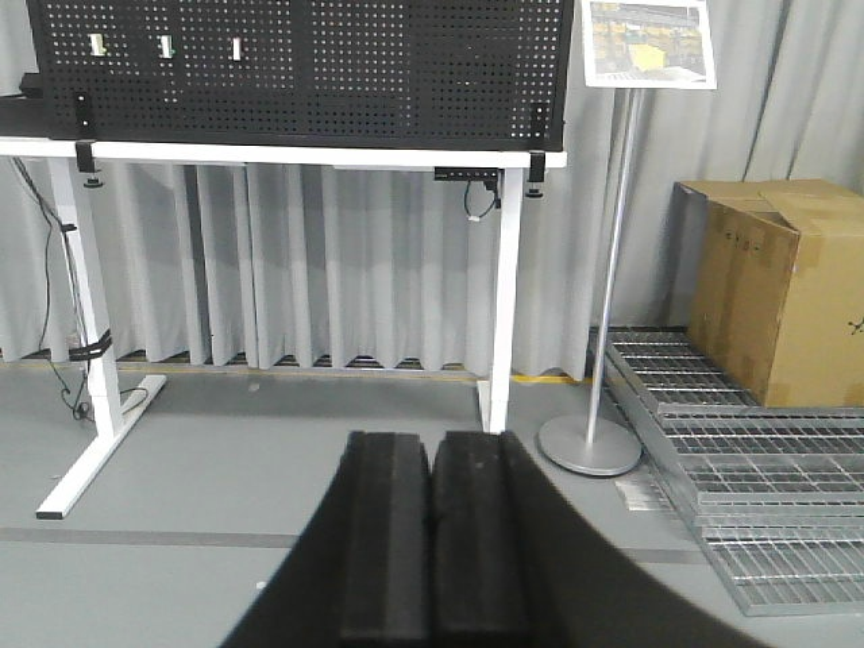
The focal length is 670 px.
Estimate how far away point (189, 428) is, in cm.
188.8
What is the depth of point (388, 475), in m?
0.099
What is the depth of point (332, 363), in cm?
220.5
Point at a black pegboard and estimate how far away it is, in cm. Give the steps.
Location: (461, 74)
Edges: (43, 75), (564, 75)
Span in the image = 564 - 43 = 521 px
Physical span ≈ 97.1 cm
Depth = focal length * physical span / span in the image = 670 * 97.1 / 521 = 124.9 cm
